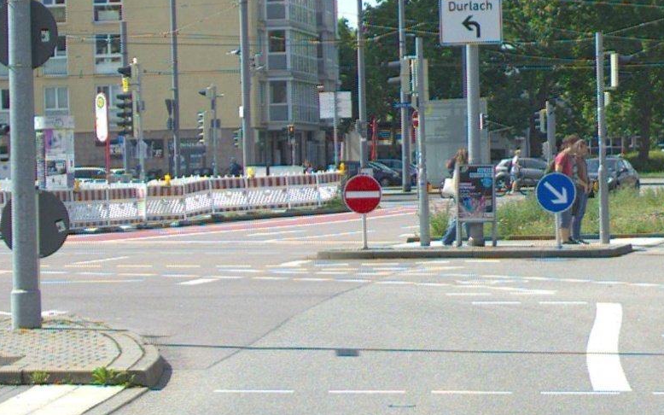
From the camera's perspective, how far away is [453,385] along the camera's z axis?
1966cm

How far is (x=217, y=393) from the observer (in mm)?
19053

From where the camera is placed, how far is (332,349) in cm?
2351

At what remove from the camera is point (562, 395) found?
18858mm

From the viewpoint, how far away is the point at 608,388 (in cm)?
1933

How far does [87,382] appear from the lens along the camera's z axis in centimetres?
1922

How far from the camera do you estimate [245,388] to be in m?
19.2

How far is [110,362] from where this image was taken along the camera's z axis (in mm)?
19868

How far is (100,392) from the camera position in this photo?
18.8 meters
